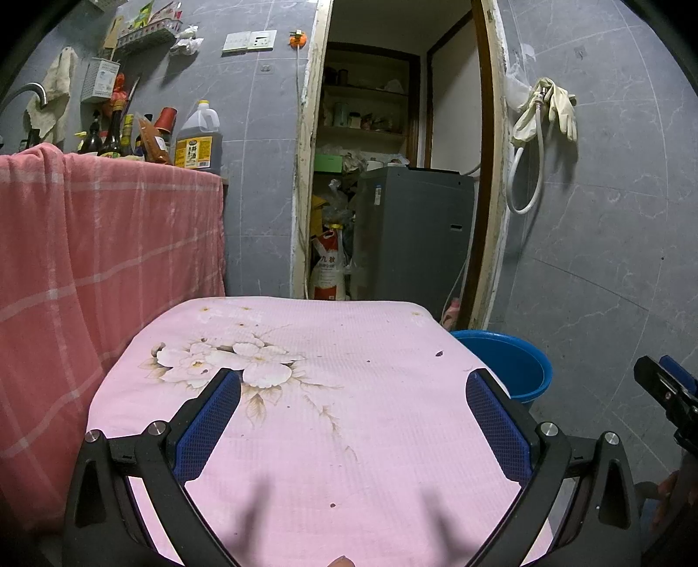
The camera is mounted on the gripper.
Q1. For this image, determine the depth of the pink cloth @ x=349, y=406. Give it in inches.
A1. 9 inches

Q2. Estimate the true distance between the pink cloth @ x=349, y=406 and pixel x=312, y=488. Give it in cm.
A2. 9 centimetres

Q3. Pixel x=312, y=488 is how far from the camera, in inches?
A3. 6 inches

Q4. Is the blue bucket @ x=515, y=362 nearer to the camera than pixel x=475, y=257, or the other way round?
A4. The blue bucket @ x=515, y=362

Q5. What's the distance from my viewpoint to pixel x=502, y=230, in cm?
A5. 87 centimetres

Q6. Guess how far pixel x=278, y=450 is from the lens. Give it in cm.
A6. 17 centimetres

